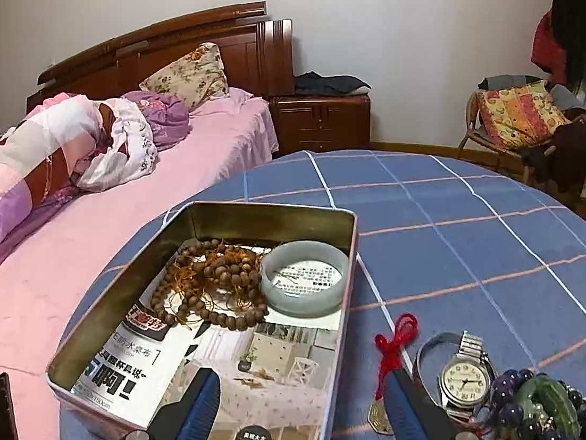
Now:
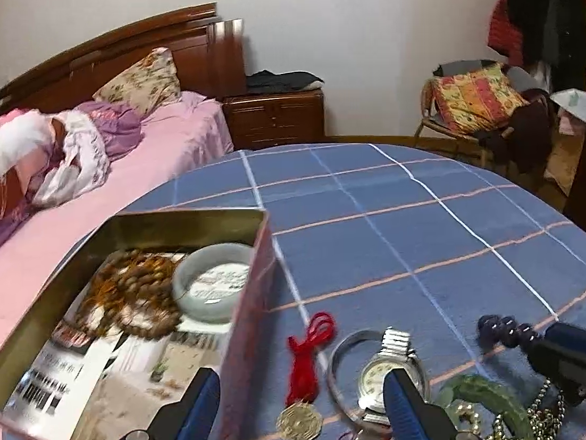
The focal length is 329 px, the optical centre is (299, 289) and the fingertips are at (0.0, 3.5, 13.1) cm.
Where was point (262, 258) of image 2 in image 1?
[354, 258]
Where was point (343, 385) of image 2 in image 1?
[426, 382]
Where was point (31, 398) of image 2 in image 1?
[102, 380]
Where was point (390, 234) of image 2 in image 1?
[457, 246]
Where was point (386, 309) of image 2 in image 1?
[459, 315]
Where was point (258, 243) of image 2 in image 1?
[352, 243]
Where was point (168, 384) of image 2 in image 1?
[257, 374]
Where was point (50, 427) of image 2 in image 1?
[124, 411]
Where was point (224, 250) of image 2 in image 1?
[306, 247]
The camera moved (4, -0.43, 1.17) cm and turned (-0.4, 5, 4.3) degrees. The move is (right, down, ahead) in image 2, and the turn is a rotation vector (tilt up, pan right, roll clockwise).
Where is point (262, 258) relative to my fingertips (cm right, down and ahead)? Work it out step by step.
Match in image 1: (354, 258)
Lens distortion: small
Corrected for the turn = (354, 258) rotated by (0.4, -5, -4.3) degrees = (322, 253)
Parallax in x = 322 − 262 = 60 px
Pixels from centre = 322 − 299 = 23 px
Depth = (focal length × move right − pixels from centre × move ahead) / parallax = (329 × 4 − 23 × 1.17) / 60 = (1316 − 26.91) / 60 = 1289.09 / 60 = 21.5 cm
Right of the camera = (x − centre x) × depth / focal length = (262 − 299) × 21.5 / 329 = -2.4 cm
Down from the camera = (y − centre y) × depth / focal length = (258 − 289) × 21.5 / 329 = -2.0 cm
From the fingertips = (right, down, depth) − fingertips = (-2.4, -2.0, 21.5) − (0.0, 3.5, 13.1) = (-2.4, -5.5, 8.4) cm
Between the fingers? no
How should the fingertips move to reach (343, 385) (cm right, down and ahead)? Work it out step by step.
Match in image 1: (426, 382)
Lens distortion: too large to triangulate
Depth ≈ 18.1 cm
Right of the camera ≈ 2.5 cm
Down from the camera ≈ 5.5 cm
From the fingertips = (right, down, depth) − fingertips = (2.5, 5.5, 18.1) − (0.0, 3.5, 13.1) = (2.5, 2.0, 5.0) cm
Between the fingers? no
